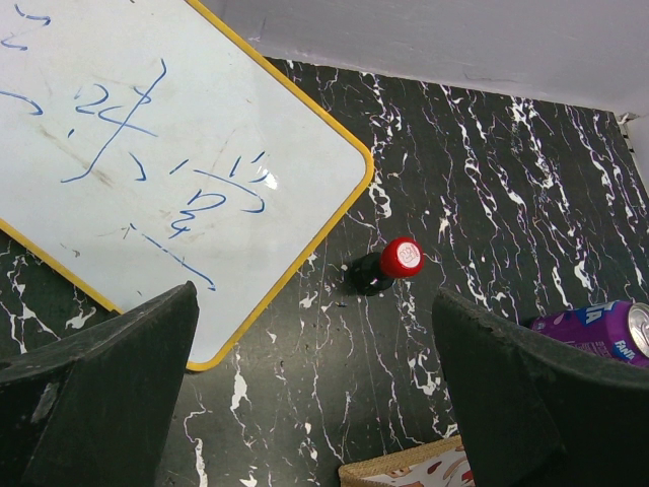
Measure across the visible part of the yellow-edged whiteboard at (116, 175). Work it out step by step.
Actual size ≈ 21.1 cm
Endpoints: (46, 263), (234, 31)
Size in pixels = √((234 − 46)² + (263 − 31)²) = 299 px
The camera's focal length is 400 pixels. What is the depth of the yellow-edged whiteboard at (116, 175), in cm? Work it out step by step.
Depth = focal length × actual size ÷ size in pixels = 400 × 21.1 ÷ 299 = 28.2 cm
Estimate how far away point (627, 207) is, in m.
0.629
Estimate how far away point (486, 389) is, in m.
0.098
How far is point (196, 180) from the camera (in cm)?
28.0
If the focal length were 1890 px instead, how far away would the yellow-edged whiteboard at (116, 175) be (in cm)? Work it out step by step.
Depth = focal length × actual size ÷ size in pixels = 1890 × 21.1 ÷ 299 = 133.4 cm
